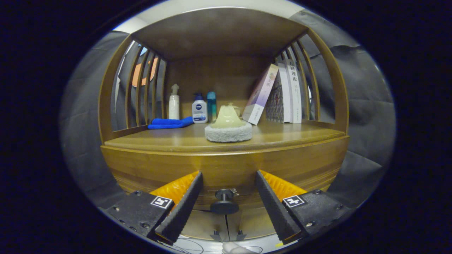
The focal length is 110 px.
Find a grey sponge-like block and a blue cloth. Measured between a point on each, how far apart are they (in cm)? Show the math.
Grey sponge-like block: at (234, 134), depth ≈ 15.6 cm
Blue cloth: at (160, 124), depth ≈ 32.6 cm
Offset across the image ≈ 23.4 cm
Depth offset = 32.6 - 15.6 = 17.0 cm
Total distance = √(offset across the image² + depth offset²) = √(23.4² + 17.0²) = 28.9 cm
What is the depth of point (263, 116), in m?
0.486
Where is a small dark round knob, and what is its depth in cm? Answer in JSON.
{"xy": [223, 206], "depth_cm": 9.9}
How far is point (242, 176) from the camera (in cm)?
13.8
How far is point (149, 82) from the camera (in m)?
0.309
